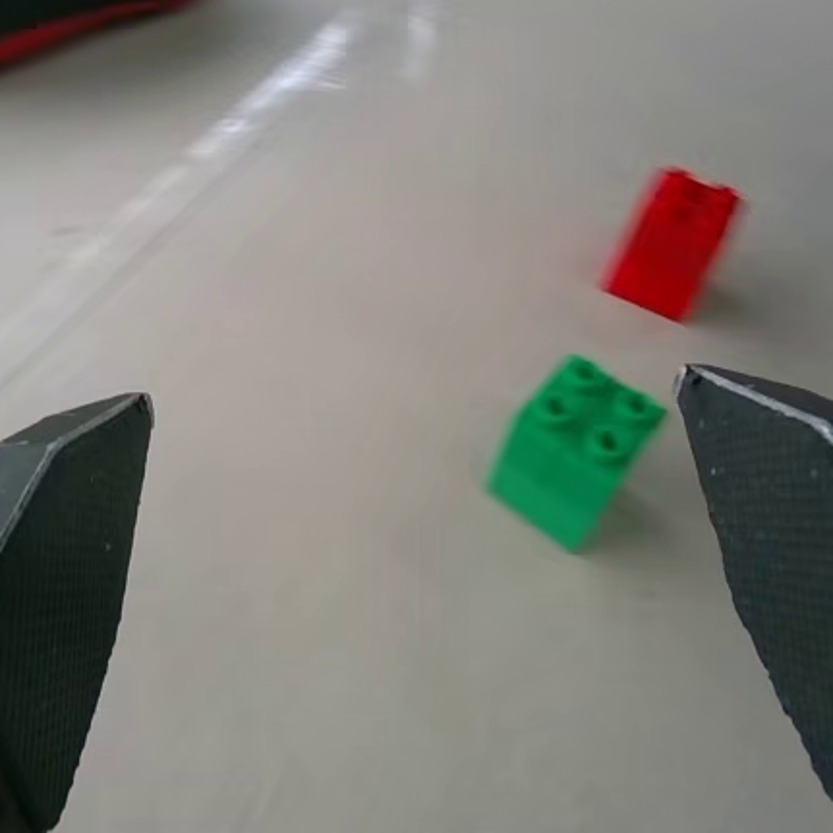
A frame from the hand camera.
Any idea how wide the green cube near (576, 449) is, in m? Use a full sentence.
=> The breadth of the green cube near (576, 449) is about 0.030 m.
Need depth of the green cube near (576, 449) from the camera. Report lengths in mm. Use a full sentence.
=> The range from the camera to the green cube near (576, 449) is 191 mm.
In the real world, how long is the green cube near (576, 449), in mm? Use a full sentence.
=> The physical length of the green cube near (576, 449) comes to roughly 47 mm.
